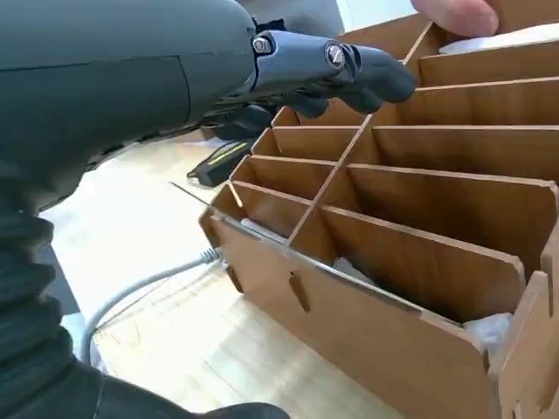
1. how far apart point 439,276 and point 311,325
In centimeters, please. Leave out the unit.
7.9
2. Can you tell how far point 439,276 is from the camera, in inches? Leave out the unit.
5.0
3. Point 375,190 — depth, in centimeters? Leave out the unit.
16.7
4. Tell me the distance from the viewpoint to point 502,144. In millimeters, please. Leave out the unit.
129
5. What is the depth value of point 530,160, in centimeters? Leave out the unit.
12.4
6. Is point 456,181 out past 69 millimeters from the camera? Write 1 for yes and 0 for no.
1
